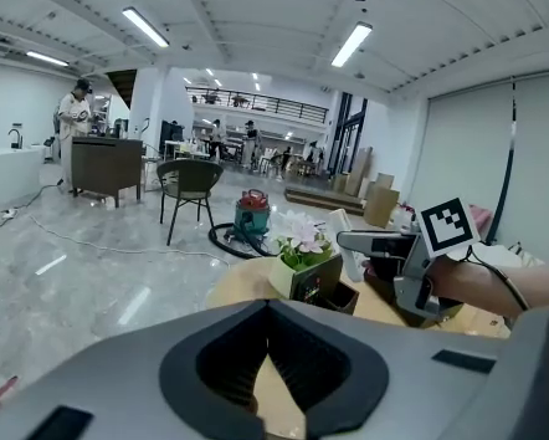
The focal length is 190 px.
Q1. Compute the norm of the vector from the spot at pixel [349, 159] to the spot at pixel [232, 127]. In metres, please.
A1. Roughly 3.6m

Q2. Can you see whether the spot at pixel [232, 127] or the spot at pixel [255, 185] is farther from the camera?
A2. The spot at pixel [232, 127]

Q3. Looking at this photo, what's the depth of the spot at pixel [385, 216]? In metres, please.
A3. Roughly 3.2m

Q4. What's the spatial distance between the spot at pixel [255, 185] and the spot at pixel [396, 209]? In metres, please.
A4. Roughly 2.9m

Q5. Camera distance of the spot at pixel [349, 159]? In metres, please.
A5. Roughly 5.2m

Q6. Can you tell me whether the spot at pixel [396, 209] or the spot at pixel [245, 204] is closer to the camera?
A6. The spot at pixel [245, 204]

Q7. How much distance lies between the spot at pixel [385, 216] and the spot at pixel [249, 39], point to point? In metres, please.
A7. Roughly 4.1m

